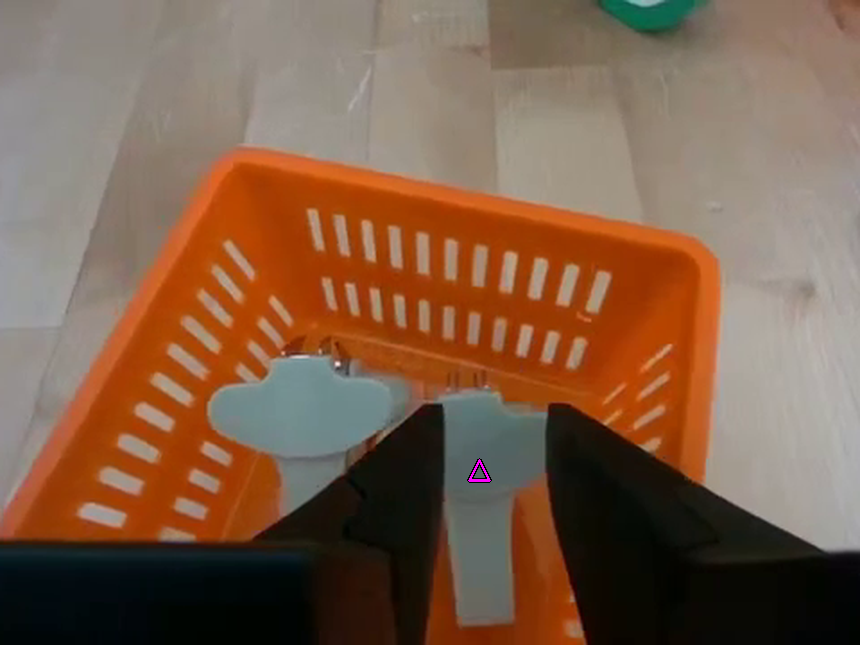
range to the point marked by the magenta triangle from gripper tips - 9 millimetres.
